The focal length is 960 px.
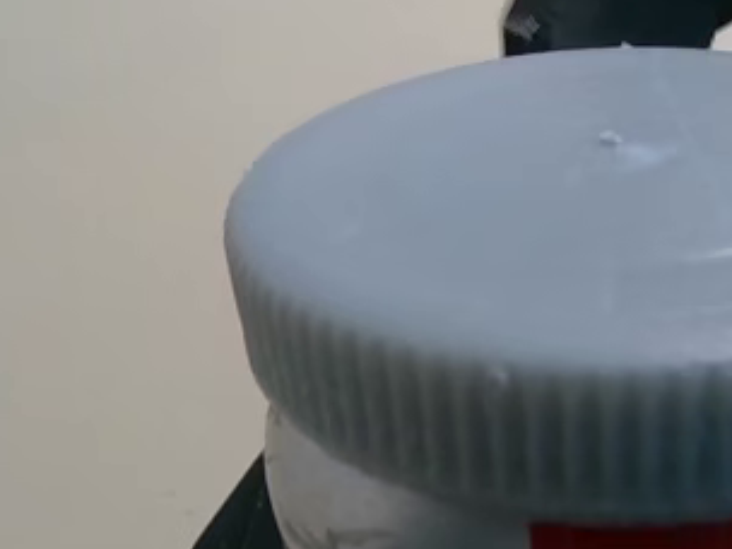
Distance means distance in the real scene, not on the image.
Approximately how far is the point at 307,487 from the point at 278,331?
0.046ft

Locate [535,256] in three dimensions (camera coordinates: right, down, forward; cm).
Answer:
(1.1, -0.1, 6.2)

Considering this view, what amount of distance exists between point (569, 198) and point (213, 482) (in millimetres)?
218

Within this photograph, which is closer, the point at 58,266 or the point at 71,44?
the point at 58,266

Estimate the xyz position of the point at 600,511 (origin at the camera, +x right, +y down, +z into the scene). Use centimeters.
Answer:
(1.4, 1.5, 5.6)

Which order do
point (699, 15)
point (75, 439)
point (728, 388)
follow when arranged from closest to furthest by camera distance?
point (728, 388), point (699, 15), point (75, 439)

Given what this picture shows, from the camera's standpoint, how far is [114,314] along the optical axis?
0.339 meters

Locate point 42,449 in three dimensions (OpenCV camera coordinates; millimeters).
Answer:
(-90, 50, 283)

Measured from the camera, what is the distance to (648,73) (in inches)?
3.41

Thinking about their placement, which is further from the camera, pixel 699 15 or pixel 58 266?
pixel 58 266

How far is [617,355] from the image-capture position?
5.2 centimetres

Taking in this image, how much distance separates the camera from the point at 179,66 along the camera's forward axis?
0.538 m

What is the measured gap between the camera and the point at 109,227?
391 millimetres

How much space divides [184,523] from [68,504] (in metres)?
0.032

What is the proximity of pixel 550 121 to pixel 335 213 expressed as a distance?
0.86 inches

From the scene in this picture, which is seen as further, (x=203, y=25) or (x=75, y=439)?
(x=203, y=25)

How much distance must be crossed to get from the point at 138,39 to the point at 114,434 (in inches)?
13.39

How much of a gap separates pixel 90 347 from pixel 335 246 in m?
0.273

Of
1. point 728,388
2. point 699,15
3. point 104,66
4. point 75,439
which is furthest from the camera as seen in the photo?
point 104,66

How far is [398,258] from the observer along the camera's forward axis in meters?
0.064

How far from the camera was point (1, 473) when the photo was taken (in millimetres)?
275

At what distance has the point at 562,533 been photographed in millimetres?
59

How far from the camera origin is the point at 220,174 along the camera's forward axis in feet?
1.411
